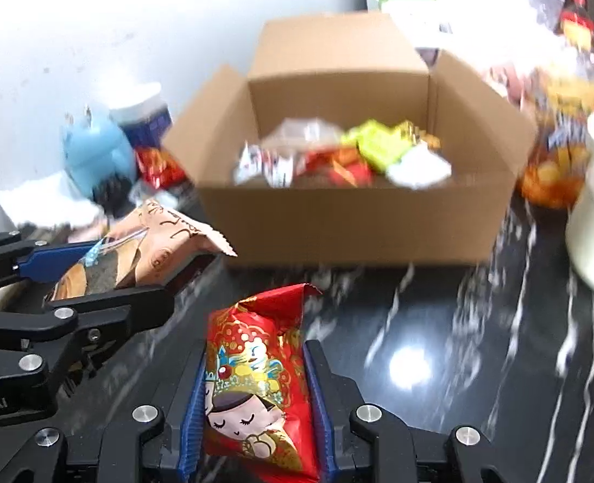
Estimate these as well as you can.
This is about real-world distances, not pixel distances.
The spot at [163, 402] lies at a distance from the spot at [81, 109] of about 43 centimetres.
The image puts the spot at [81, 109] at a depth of 35 centimetres.
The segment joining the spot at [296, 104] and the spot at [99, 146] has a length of 25 centimetres.
